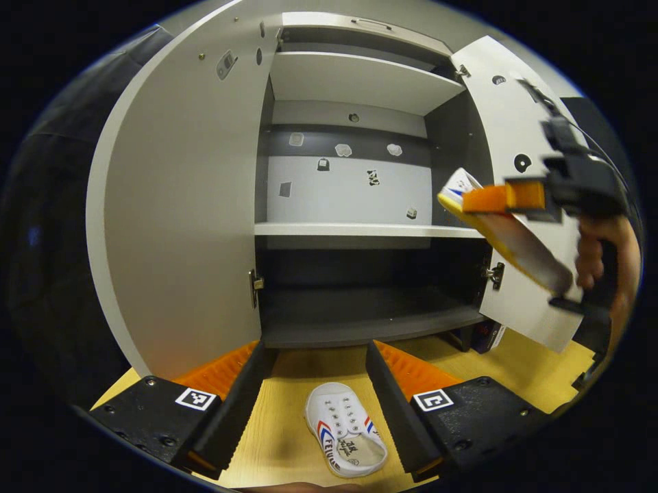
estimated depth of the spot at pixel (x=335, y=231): 30.5 cm
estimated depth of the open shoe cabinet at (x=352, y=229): 30.9 cm
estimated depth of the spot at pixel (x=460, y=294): 44.8 cm
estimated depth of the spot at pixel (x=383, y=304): 45.7 cm
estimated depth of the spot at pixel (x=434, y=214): 59.6 cm
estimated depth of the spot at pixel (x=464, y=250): 45.0 cm
